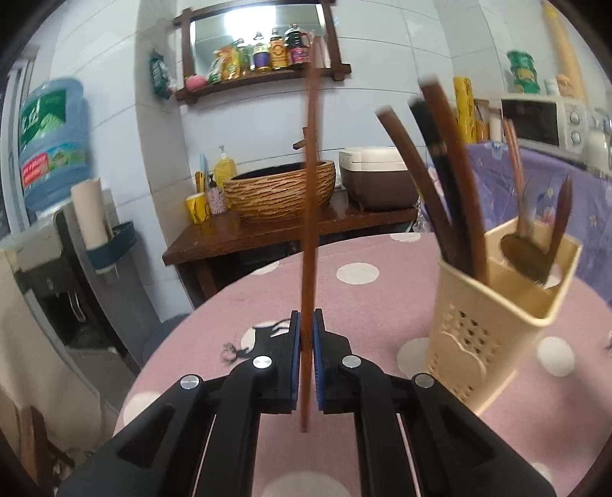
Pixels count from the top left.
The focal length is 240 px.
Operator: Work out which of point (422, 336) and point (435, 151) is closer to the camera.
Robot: point (435, 151)
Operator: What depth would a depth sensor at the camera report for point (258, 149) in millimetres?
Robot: 942 mm
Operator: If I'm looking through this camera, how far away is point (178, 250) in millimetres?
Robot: 624 mm
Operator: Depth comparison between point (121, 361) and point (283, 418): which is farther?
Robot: point (121, 361)
